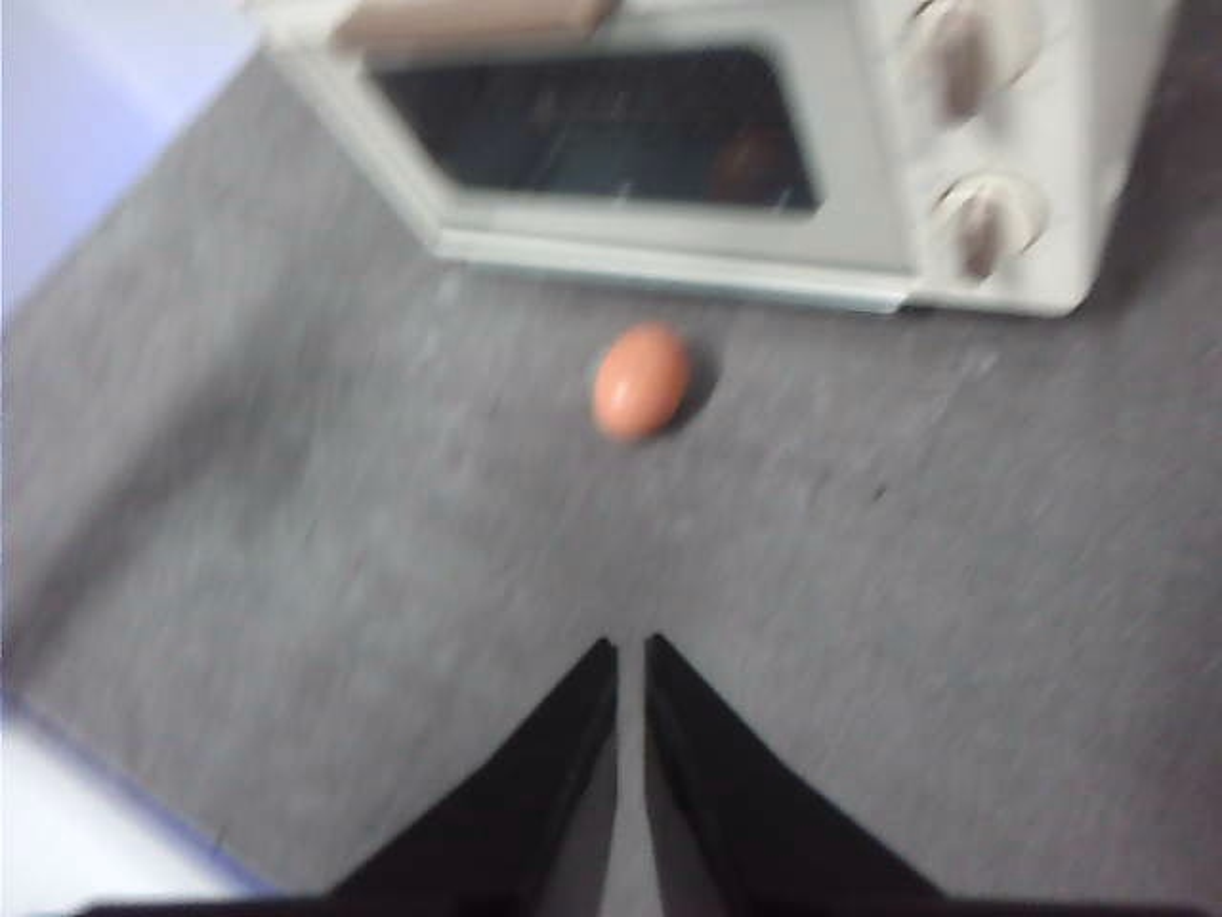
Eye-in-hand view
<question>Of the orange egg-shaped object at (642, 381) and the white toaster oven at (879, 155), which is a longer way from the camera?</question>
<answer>The orange egg-shaped object.</answer>
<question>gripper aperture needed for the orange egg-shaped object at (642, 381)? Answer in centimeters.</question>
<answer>4.3 cm.</answer>
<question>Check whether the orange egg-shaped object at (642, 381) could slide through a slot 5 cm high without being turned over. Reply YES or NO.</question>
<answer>YES.</answer>
